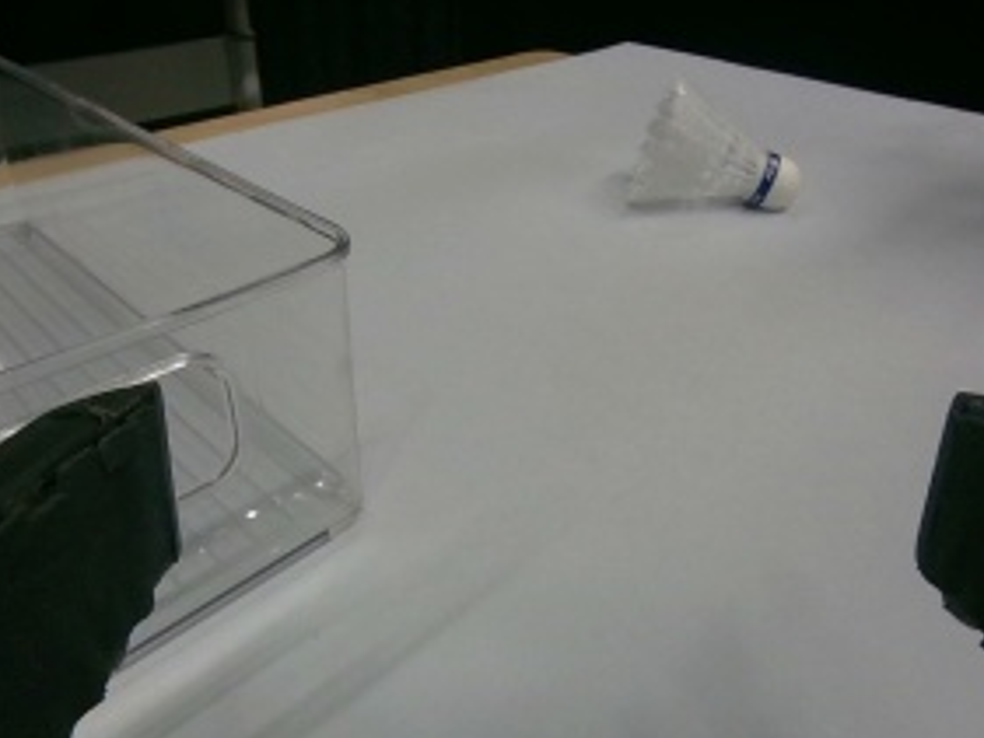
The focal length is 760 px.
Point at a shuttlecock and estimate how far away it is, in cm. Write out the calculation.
Pixel: (705, 166)
Edges: (648, 137), (783, 204)
Span in the image = √((783 - 648)² + (204 - 137)²) = 151 px
Real span ≈ 7.5 cm
Distance from the camera = focal length · real span / span in the image = 760 · 7.5 / 151 = 37.7 cm
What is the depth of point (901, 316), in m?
0.30
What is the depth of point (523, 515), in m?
0.20
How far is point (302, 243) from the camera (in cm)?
17.0
